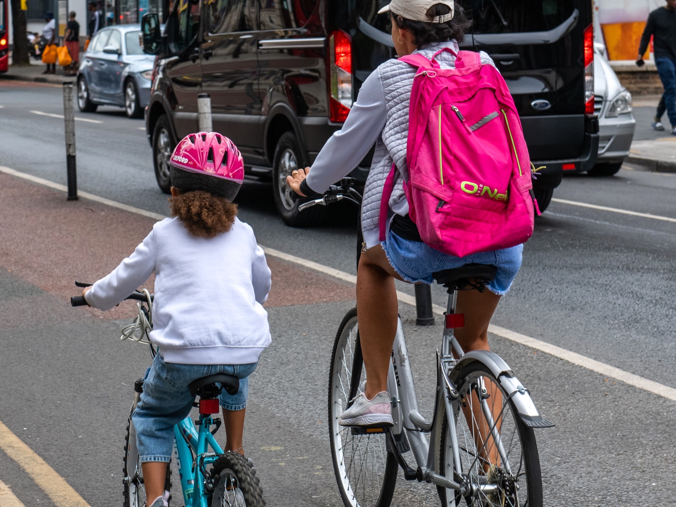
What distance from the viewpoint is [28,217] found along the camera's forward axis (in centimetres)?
1232

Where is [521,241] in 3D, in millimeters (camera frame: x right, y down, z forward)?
(520, -34, 3885)

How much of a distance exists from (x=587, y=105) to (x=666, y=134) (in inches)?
399

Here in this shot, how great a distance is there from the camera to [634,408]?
599 cm

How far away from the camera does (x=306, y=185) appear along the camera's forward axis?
4.40 meters

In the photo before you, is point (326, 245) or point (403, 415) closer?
point (403, 415)

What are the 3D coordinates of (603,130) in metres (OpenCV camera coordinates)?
(2.97, -1.37, 15.31)

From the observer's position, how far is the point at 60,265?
9.89m

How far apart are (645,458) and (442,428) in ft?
5.37

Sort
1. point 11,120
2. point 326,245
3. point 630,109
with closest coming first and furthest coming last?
point 326,245, point 630,109, point 11,120

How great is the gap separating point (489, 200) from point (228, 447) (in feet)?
3.29

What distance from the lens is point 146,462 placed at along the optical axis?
4009mm

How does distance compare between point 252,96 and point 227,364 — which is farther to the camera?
point 252,96

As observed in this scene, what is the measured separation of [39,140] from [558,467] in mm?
16079

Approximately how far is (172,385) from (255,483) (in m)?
0.48

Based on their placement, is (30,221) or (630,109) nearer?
(30,221)

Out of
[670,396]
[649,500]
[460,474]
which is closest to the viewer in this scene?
[460,474]

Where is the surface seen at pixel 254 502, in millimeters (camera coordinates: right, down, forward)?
(-210, 632, 3511)

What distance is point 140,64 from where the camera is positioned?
2459 cm

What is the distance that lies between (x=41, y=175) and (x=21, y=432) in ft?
34.0

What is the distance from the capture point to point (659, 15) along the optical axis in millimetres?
20285

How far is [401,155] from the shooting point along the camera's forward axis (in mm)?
4003

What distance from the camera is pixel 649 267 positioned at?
955 cm
